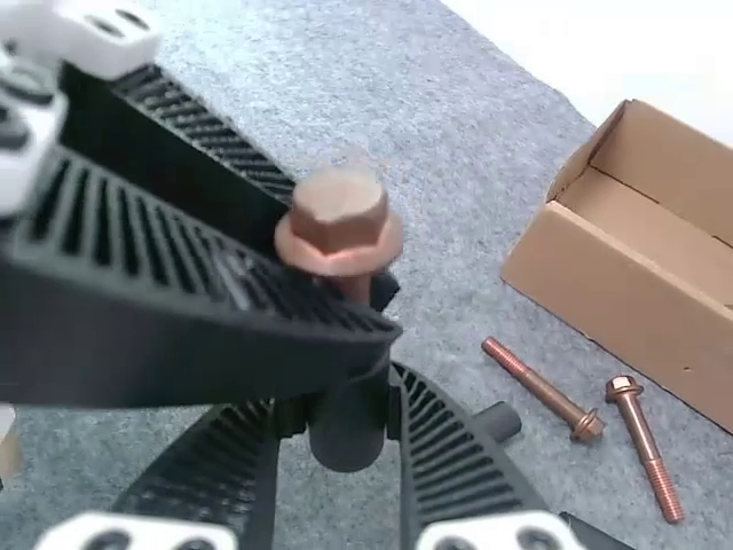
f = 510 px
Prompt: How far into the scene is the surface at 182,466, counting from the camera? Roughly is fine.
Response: 86 millimeters or so.

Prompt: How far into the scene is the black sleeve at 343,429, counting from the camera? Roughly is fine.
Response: 119 millimeters or so.

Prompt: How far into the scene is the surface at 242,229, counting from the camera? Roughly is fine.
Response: 100 millimeters or so.

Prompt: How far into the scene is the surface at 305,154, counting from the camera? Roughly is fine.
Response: 366 millimeters or so.

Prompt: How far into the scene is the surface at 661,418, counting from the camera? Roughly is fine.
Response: 300 millimeters or so.

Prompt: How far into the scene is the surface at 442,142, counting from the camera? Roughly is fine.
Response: 418 millimeters or so.

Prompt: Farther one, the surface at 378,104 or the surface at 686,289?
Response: The surface at 378,104 is further.

